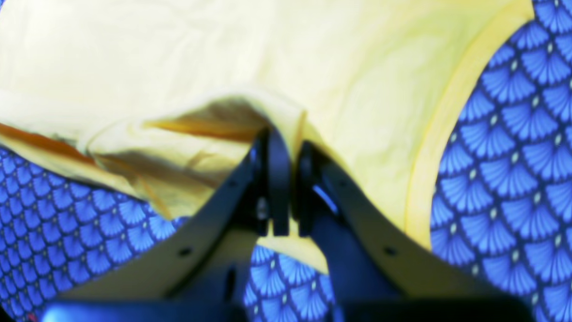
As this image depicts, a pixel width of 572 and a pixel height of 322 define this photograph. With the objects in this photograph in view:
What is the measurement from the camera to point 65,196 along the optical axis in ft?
0.946

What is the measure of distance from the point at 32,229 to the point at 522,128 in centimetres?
48.4

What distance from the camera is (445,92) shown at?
0.186m

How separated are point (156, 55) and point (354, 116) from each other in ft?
0.682

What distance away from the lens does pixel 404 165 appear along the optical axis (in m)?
0.189

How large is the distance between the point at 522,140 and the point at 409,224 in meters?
0.093

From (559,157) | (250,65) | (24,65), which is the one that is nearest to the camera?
(559,157)

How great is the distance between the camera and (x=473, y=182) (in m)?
0.176

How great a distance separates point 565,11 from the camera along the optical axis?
170 millimetres

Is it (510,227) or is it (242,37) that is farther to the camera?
(242,37)

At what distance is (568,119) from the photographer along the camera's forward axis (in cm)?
16.3

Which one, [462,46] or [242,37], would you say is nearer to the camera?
[462,46]

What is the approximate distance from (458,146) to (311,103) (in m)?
0.113

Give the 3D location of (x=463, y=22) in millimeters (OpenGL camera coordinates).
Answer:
(131, 101, -187)

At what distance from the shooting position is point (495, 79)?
0.583 feet

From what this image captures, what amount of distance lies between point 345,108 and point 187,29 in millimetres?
176

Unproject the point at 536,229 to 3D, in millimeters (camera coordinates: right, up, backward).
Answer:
(163, -44, -162)

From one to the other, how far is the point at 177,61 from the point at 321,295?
0.249m

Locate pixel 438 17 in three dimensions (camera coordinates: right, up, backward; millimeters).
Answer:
(114, 108, -192)

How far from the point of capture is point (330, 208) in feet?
0.265

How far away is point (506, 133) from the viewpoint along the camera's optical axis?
17.2 cm

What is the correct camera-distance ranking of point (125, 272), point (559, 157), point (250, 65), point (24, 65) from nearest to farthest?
1. point (125, 272)
2. point (559, 157)
3. point (250, 65)
4. point (24, 65)

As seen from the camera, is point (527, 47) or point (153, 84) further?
point (153, 84)
